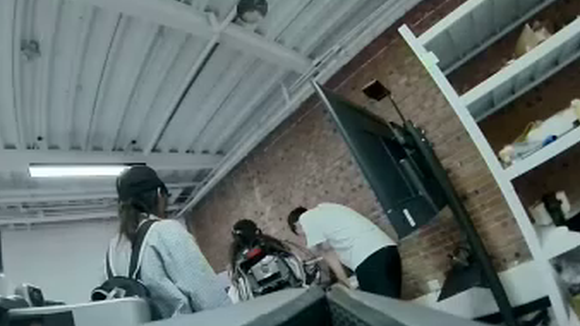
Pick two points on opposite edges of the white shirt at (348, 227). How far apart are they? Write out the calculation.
Actual size ≈ 29.8 cm
Edge pixels: (336, 252), (357, 213)
Apparent size = √((357 − 336)² + (252 − 213)²) = 44 px
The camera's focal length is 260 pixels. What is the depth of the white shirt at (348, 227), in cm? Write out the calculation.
Depth = focal length × actual size ÷ apparent size = 260 × 29.8 ÷ 44 = 176.1 cm
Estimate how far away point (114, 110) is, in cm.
206.3
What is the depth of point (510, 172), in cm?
107.8
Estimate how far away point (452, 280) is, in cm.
130.8
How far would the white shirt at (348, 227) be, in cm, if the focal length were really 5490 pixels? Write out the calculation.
Depth = focal length × actual size ÷ apparent size = 5490 × 29.8 ÷ 44 = 3718.2 cm
